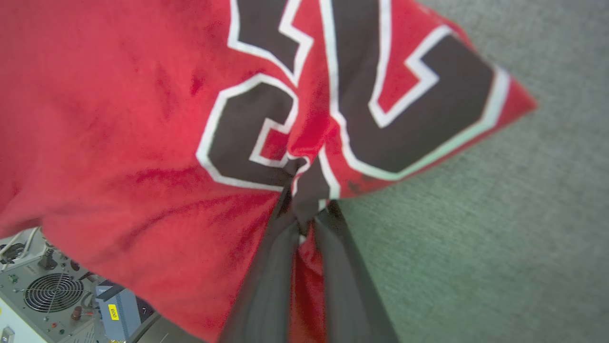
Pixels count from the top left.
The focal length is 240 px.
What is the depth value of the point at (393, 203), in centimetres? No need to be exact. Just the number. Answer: 8
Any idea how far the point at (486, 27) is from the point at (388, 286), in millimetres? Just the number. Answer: 95
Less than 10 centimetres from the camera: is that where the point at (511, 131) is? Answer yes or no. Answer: Yes.
